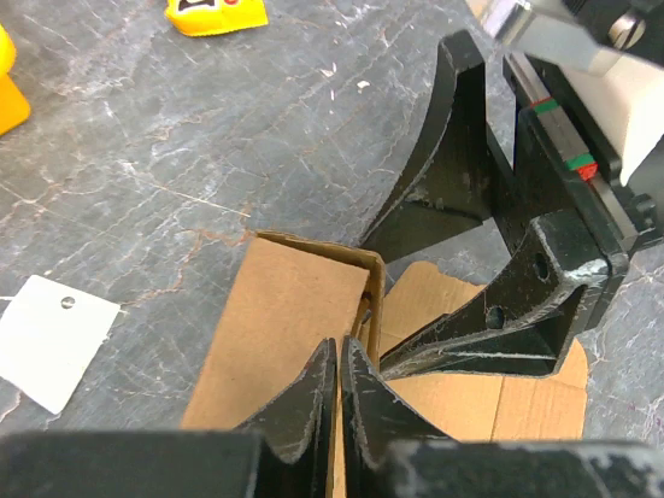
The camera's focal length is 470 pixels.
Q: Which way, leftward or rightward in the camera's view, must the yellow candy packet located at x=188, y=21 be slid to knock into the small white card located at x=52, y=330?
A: leftward
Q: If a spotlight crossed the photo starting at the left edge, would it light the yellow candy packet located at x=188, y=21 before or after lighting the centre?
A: before
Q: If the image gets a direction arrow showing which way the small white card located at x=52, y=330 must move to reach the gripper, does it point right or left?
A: right
